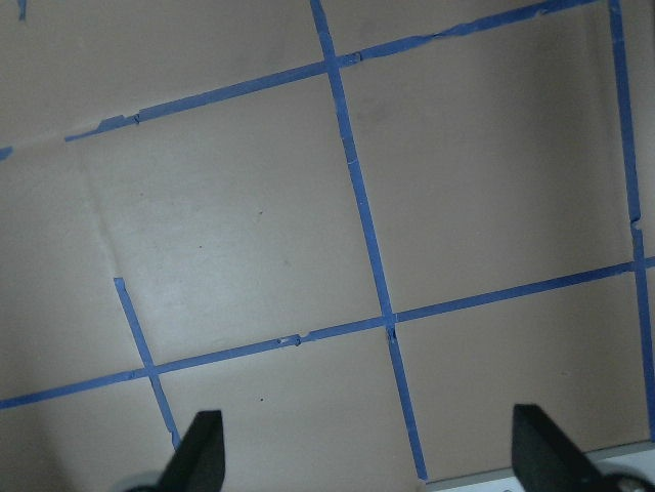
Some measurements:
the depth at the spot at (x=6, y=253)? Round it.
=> 0.46 metres.
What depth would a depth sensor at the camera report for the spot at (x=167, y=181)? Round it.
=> 0.44 metres.
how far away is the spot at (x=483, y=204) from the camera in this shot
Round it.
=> 0.43 metres.
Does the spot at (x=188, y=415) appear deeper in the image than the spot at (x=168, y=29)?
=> Yes.
